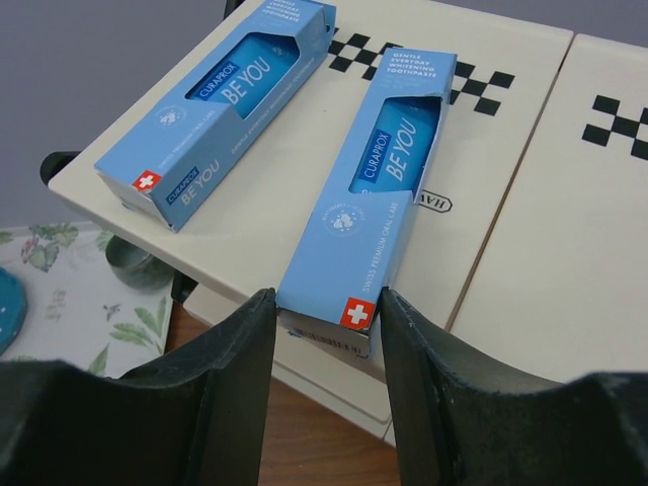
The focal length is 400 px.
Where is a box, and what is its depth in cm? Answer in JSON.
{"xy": [163, 169], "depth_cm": 17.9}
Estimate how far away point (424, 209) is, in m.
0.20
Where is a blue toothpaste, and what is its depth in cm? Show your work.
Pixel: (241, 80)
Endpoints: (228, 56), (266, 94)
Size in pixels = √((266 - 228)² + (94 - 56)²) = 54 px
True size ≈ 2.9 cm
Depth = focal length × true size / size in pixels = 400 × 2.9 / 54 = 21.5 cm
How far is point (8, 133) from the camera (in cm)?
55.1
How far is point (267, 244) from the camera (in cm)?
19.4
